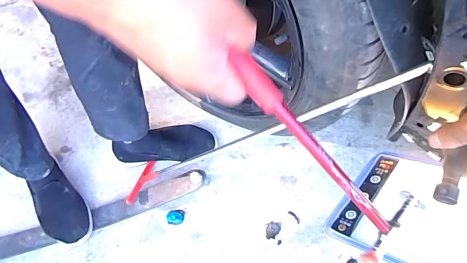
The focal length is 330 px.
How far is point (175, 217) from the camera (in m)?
0.763
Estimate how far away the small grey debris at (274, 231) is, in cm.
76.4
